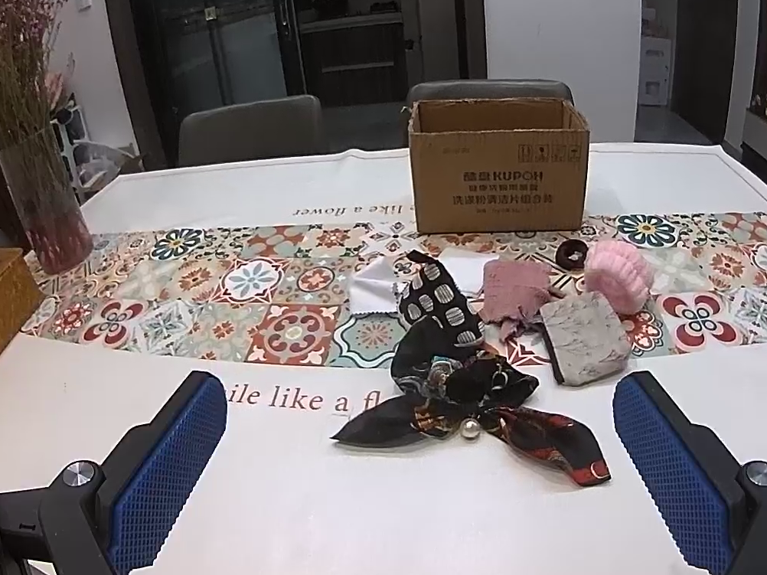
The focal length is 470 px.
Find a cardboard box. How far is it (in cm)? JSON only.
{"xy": [491, 164], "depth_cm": 58.8}
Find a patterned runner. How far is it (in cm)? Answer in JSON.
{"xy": [261, 295], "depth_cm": 56.6}
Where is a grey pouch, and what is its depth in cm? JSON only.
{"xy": [584, 334], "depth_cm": 43.9}
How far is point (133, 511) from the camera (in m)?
0.06
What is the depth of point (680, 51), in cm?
312.8
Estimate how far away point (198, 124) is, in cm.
99.9
